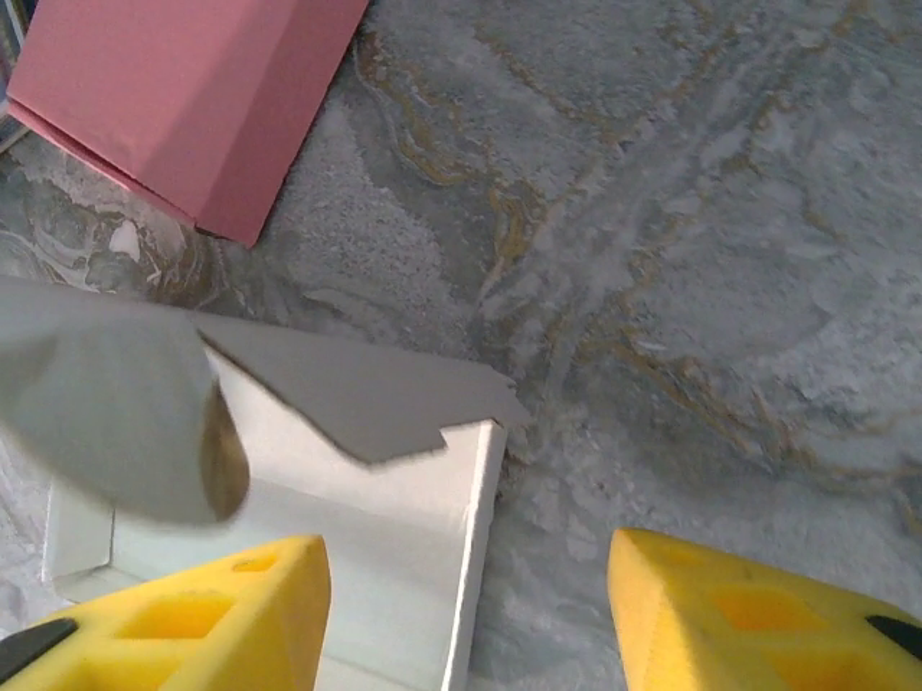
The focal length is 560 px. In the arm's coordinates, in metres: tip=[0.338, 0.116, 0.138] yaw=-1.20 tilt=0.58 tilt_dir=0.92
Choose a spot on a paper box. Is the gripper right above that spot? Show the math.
Paper box: pixel (401, 521)
Going straight down, the gripper lands at: (572, 453)
Gap right in the image ≈ -0.072 m
Gap up in the image ≈ -0.030 m
Image right, in the arm's axes = (cos(yaw), sin(yaw)) = (cos(-1.20), sin(-1.20)) = (0.362, -0.932)
Image up, in the arm's axes = (-sin(yaw), cos(yaw)) = (0.932, 0.362)
Move = gap right * image right + gap up * image up = -0.072 * (0.362, -0.932) + (-0.030) * (0.932, 0.362) = (-0.054, 0.056) m
New position = tip + move = (0.338, 0.116) + (-0.054, 0.056) = (0.284, 0.172) m
Distance to move = sqrt((-0.054)^2 + 0.056^2) = 0.078 m
Lined up (within 0.02 m)? 0.078 >= 0.02, so no
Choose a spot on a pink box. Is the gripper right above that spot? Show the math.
Pink box: pixel (188, 100)
Going straight down, the gripper lands at: (572, 453)
Gap right in the image ≈ -0.146 m
Gap up in the image ≈ 0.145 m
Image right, in the arm's axes = (cos(yaw), sin(yaw)) = (cos(-1.20), sin(-1.20)) = (0.362, -0.932)
Image up, in the arm's axes = (-sin(yaw), cos(yaw)) = (0.932, 0.362)
Move = gap right * image right + gap up * image up = -0.146 * (0.362, -0.932) + 0.145 * (0.932, 0.362) = (0.082, 0.189) m
New position = tip + move = (0.338, 0.116) + (0.082, 0.189) = (0.420, 0.305) m
Distance to move = sqrt(0.082^2 + 0.189^2) = 0.206 m
Lined up (within 0.02 m)? 0.206 >= 0.02, so no
